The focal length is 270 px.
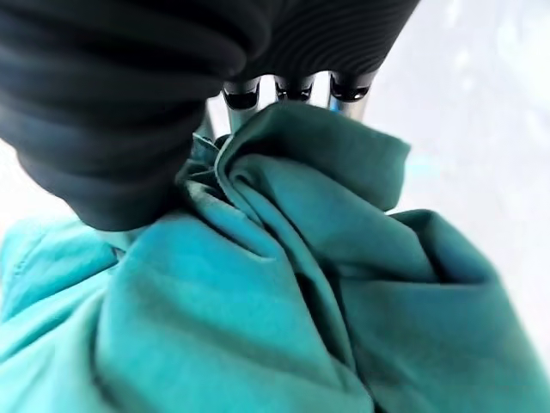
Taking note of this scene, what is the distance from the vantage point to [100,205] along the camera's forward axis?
0.072 metres

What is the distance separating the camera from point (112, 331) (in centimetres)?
6.1

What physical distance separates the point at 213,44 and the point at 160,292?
0.179 feet

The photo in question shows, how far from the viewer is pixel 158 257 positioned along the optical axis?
0.071 metres

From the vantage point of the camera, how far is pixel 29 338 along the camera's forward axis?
74 millimetres

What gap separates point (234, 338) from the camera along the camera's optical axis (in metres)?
0.063

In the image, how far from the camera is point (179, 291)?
0.066 m

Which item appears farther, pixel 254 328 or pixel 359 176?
pixel 359 176

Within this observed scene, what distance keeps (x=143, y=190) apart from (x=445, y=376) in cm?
9.2

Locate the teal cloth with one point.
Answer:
(257, 283)

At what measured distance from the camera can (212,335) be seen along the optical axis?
0.204 ft

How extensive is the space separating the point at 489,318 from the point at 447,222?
28 millimetres

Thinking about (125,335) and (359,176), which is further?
(359,176)

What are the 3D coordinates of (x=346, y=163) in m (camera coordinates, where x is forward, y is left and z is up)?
(0.087, -0.028, 0.018)

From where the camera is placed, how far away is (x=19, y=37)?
35 millimetres

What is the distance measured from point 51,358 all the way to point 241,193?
6.0cm

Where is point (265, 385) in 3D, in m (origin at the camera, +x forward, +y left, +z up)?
(0.059, -0.001, -0.037)
